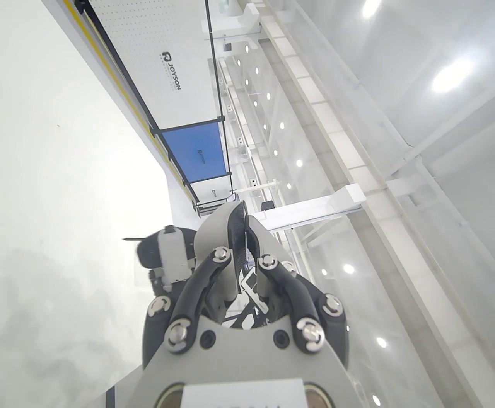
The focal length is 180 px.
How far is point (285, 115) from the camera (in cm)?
457.5
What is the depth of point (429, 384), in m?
2.17
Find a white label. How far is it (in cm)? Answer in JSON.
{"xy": [275, 393], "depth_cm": 5.4}
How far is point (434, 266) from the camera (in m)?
2.15
